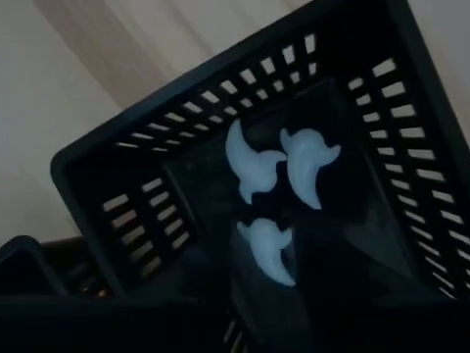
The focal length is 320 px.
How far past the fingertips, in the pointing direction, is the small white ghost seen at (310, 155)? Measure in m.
0.025 meters from the fingertips.
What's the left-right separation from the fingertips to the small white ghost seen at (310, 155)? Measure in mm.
For the small white ghost seen at (310, 155): 21 millimeters to the right.
